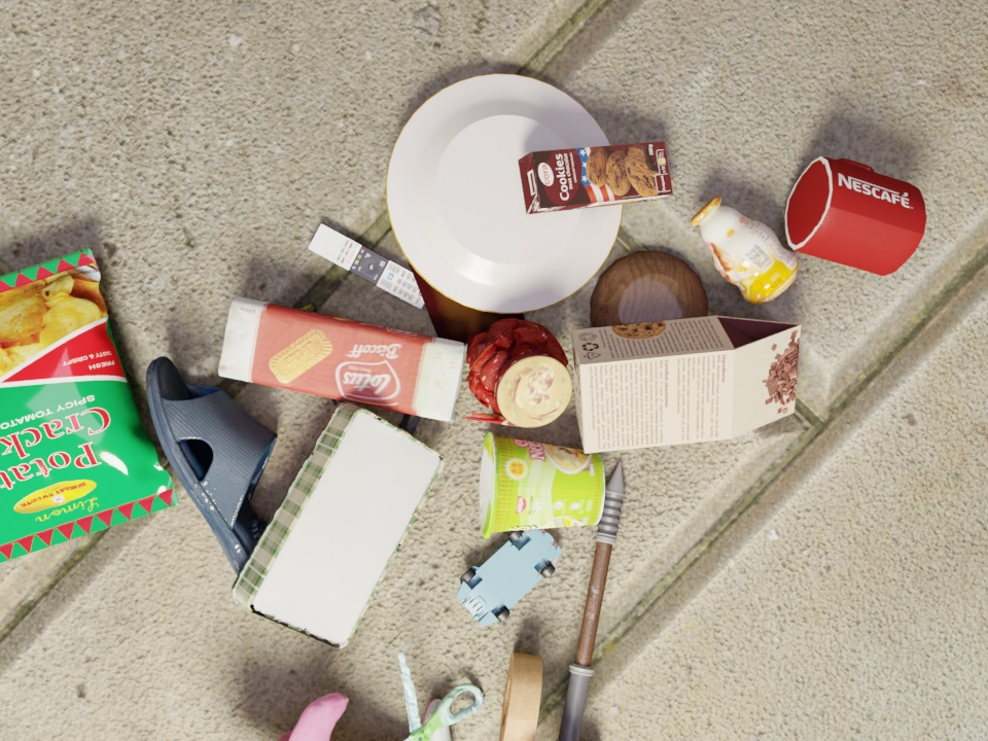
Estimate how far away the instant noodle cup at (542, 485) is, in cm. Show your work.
Edges: (480, 485), (605, 485)
Actual size ≈ 11.9 cm
Size in the image = 605 - 480 = 125 px
Focal length ≈ 940 px
Distance from the camera = focal length × actual size / size in the image = 940 × 11.9 / 125 = 89.5 cm
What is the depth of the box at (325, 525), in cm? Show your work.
Edges: (390, 422), (283, 624)
Actual size ≈ 21.0 cm
Size in the image = √((390 - 283)² + (624 - 422)²) = 229 px
Distance from the camera = focal length × actual size / size in the image = 940 × 21.0 / 229 = 86.2 cm
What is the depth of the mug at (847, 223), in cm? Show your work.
Edges: (789, 196), (924, 233)
Actual size ≈ 13.2 cm
Size in the image = √((924 - 789)² + (233 - 196)²) = 140 px
Distance from the camera = focal length × actual size / size in the image = 940 × 13.2 / 140 = 88.6 cm
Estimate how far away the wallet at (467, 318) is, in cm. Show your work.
Edges: (413, 271), (524, 318)
Actual size ≈ 11.6 cm
Size in the image = √((524 - 413)² + (318 - 271)²) = 121 px
Distance from the camera = focal length × actual size / size in the image = 940 × 11.6 / 121 = 90.1 cm
